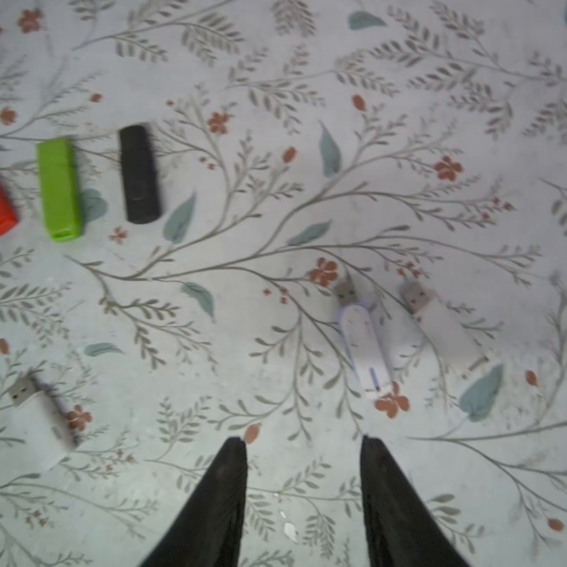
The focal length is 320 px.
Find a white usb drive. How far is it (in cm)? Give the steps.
Location: (37, 416)
Endpoints: (17, 379), (61, 459)
Apparent size = sqrt((61 - 17)**2 + (459 - 379)**2) = 91 px
Actual size ~ 5.2 cm
Distance from the camera = focal length * actual size / apparent size = 320 * 5.2 / 91 = 18.3 cm
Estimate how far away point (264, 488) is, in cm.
18.1
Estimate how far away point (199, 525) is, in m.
0.063
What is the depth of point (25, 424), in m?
0.181
